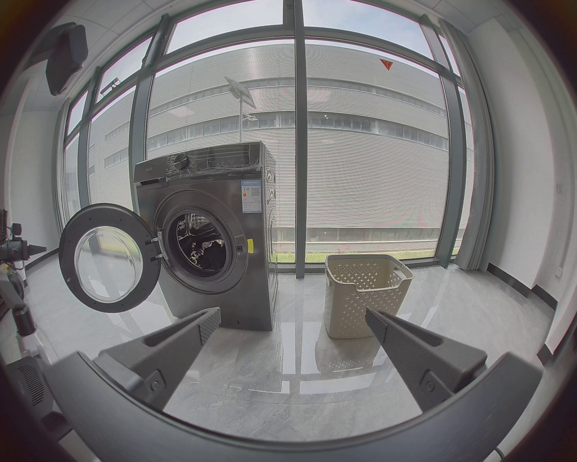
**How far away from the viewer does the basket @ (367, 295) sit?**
543 millimeters

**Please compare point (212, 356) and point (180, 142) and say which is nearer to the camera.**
point (212, 356)

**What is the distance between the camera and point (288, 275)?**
1220 millimeters

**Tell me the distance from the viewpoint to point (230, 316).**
658 millimeters

